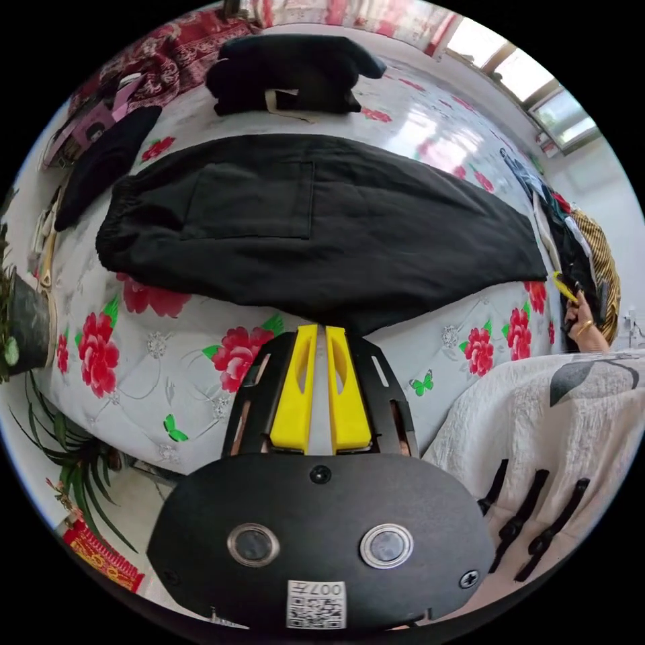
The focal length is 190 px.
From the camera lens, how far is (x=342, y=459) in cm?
5.0

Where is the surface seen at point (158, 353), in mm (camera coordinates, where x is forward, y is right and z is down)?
(167, -192, 29)

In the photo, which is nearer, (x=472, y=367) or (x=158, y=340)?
(x=158, y=340)

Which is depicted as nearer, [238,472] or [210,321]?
[238,472]

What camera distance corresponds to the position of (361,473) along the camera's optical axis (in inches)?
1.81

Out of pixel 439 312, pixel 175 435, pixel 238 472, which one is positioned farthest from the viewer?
pixel 439 312

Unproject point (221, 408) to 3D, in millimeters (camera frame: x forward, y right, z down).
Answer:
(172, -110, 85)

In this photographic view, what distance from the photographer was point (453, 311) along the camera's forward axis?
228 millimetres

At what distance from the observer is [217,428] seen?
0.552 feet

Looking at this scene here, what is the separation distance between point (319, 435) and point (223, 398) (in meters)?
0.110

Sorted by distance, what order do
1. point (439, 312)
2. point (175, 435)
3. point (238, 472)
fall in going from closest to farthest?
1. point (238, 472)
2. point (175, 435)
3. point (439, 312)

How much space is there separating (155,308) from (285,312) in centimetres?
16.2

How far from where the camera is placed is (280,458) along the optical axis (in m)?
0.050

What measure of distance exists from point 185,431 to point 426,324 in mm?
318

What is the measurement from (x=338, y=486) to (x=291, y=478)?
14 mm

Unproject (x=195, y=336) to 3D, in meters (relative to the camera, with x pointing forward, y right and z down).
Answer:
(0.176, -0.140, 0.009)

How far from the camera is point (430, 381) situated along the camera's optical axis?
0.213 m

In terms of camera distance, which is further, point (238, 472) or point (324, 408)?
point (324, 408)

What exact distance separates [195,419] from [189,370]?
0.055 metres

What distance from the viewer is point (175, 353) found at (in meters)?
0.170

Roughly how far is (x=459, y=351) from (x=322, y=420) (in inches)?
8.19

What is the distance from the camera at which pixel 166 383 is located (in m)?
0.165

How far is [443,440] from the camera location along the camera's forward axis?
0.662ft
